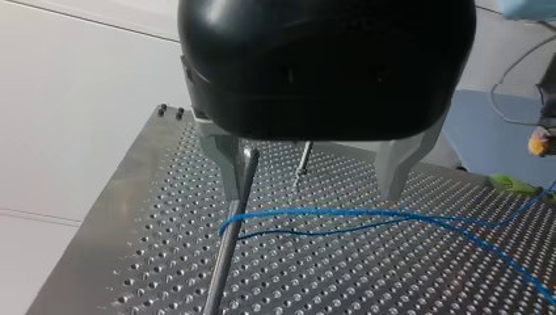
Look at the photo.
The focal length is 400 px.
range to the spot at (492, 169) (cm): 91.7
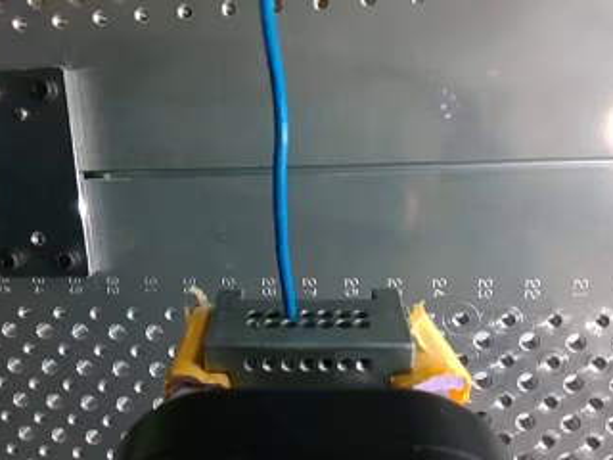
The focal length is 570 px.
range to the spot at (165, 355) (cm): 29.2
